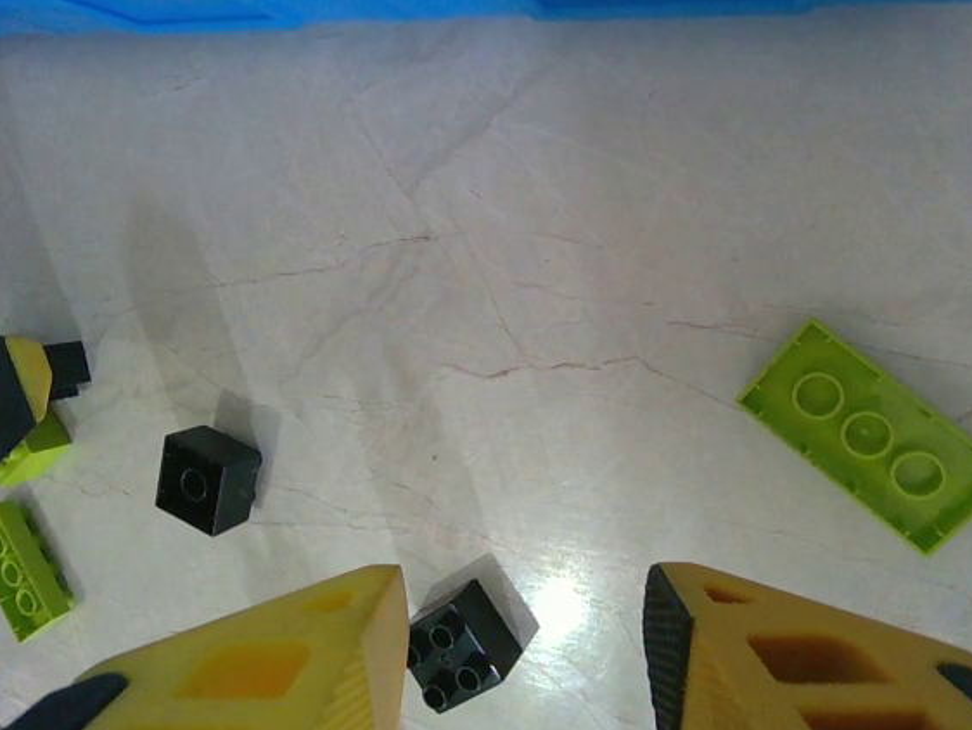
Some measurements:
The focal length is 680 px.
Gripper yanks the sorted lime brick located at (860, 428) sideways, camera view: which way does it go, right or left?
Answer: left
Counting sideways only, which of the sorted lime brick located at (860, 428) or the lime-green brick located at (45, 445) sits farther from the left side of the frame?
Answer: the sorted lime brick
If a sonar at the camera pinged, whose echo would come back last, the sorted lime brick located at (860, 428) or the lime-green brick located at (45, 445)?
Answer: the lime-green brick
